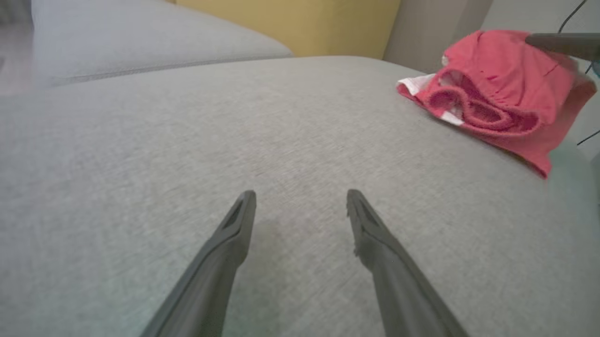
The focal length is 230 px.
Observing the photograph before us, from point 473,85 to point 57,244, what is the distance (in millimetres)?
321

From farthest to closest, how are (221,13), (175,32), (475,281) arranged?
(221,13) > (175,32) > (475,281)

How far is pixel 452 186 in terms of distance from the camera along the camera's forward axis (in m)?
0.160

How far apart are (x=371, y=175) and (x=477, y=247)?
7.2cm

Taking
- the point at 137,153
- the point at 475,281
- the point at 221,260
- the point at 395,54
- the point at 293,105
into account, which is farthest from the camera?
the point at 395,54

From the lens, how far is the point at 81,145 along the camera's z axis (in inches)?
5.21

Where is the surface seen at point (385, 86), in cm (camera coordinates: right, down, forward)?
(11.2, -12.1, 29.9)

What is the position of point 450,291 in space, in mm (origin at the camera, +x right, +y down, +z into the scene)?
(70, 53, 104)

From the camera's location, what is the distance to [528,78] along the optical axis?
21.2 cm

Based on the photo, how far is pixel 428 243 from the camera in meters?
0.120

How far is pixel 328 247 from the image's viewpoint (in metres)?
0.108

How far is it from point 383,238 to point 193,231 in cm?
7.9

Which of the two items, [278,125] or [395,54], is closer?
[278,125]

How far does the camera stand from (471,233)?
0.434 feet

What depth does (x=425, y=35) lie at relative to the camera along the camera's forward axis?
0.692 metres

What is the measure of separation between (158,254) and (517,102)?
0.304 m

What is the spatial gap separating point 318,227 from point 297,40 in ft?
2.268

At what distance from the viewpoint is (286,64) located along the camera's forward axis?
1.099 ft

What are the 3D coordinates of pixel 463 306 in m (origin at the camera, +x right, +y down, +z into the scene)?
(0.074, 0.058, 0.101)

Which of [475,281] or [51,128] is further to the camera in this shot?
[51,128]

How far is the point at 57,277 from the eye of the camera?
0.079 metres

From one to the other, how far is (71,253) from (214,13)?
3.768 feet

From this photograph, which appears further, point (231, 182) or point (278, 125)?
point (278, 125)
